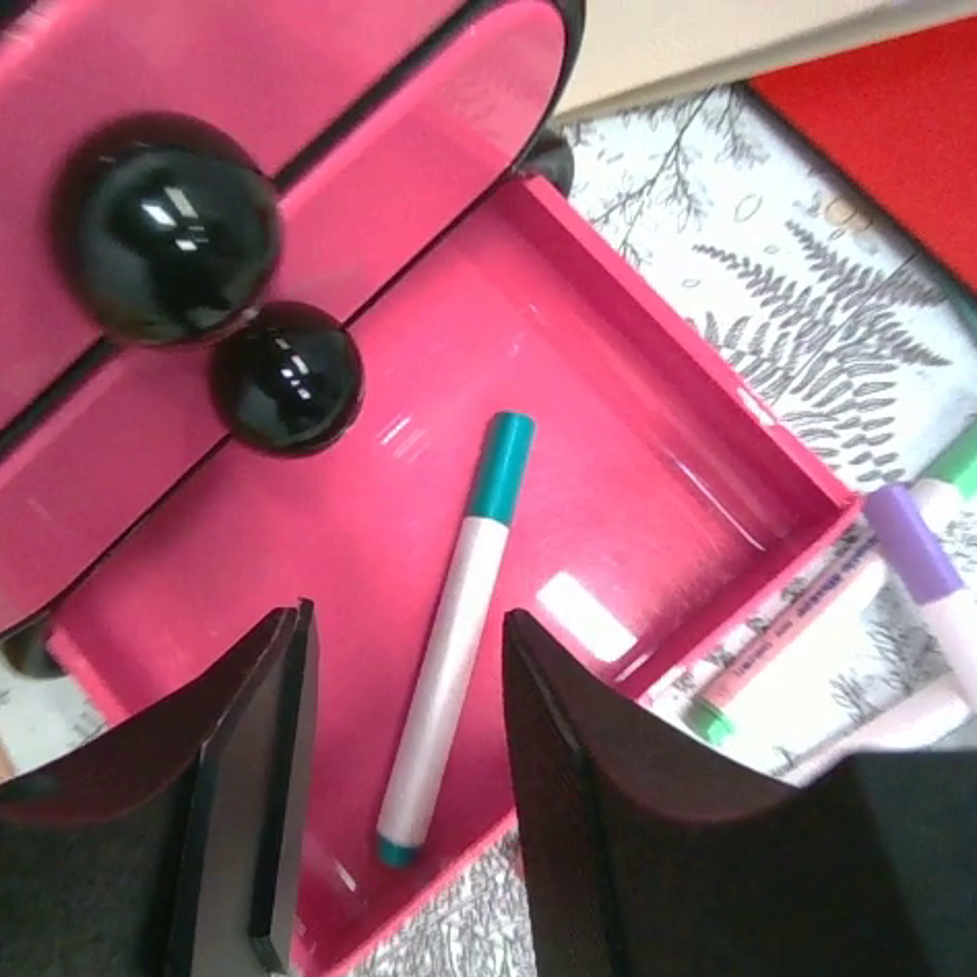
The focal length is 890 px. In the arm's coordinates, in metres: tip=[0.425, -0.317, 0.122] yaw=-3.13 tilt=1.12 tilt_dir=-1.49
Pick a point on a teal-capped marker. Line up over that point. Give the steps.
Teal-capped marker: at (457, 620)
Going straight down, the gripper lands at: (449, 655)
Error right in the picture ≈ 0.002 m
Error up in the picture ≈ 0.009 m
Picture right, in the arm's axes = (cos(yaw), sin(yaw)) = (cos(-3.13), sin(-3.13)) = (-1.000, -0.012)
Picture up, in the arm's axes = (-sin(yaw), cos(yaw)) = (0.012, -1.000)
Move = error right × picture right + error up × picture up = 0.002 × (-1.000, -0.012) + 0.009 × (0.012, -1.000) = (-0.002, -0.009) m
New position = tip + move = (0.425, -0.317) + (-0.002, -0.009) = (0.423, -0.326) m
Length of the move = √((-0.002)² + (-0.009)²) = 0.009 m
Lined up before the move (within 0.02 m)? 0.009 < 0.02, so yes
